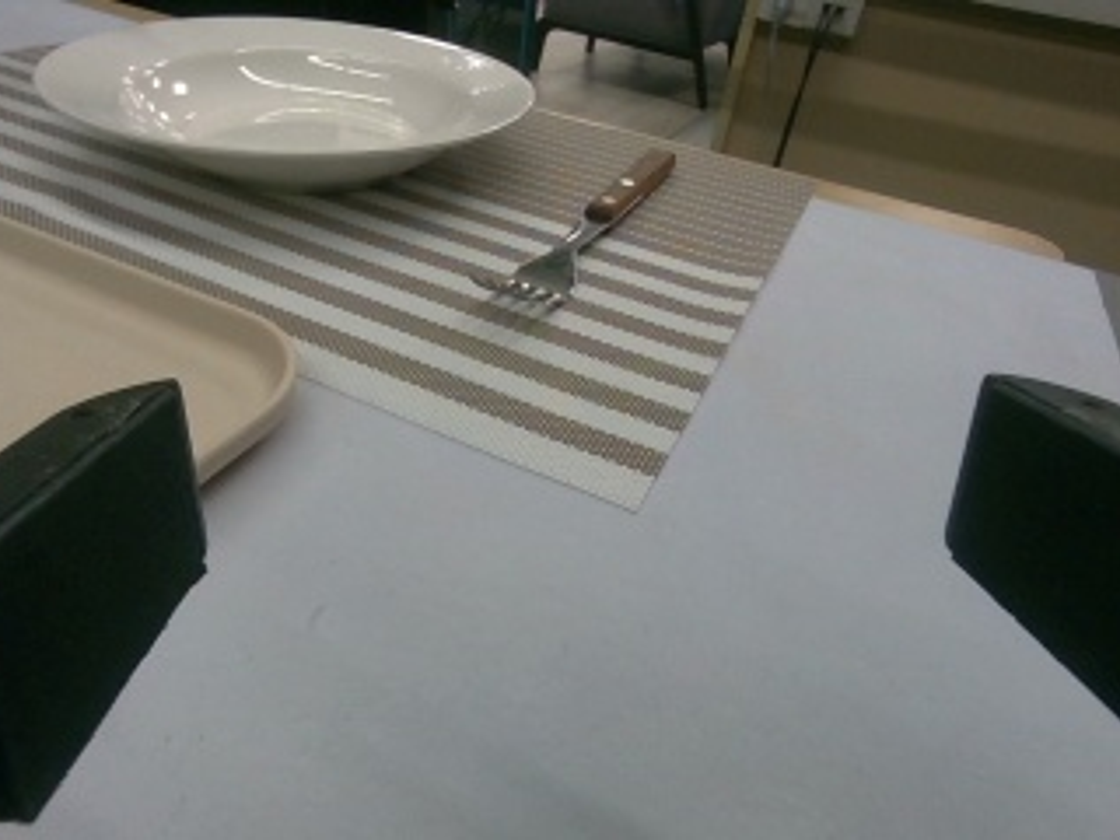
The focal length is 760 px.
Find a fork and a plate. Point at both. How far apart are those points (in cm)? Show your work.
Fork: pixel (544, 278), depth ≈ 28.3 cm
Plate: pixel (302, 106), depth ≈ 39.5 cm
Offset across the image ≈ 16.5 cm
Depth offset = 39.5 - 28.3 = 11.2 cm
Straight-line distance = sqrt(offset across the image^2 + depth offset^2) = sqrt(16.5^2 + 11.2^2) = 19.9 cm
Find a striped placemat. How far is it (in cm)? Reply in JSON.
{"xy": [565, 390], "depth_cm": 23.1}
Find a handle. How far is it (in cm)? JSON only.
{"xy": [610, 204], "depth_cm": 32.8}
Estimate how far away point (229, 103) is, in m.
0.384
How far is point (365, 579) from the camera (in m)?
0.167
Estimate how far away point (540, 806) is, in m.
0.130
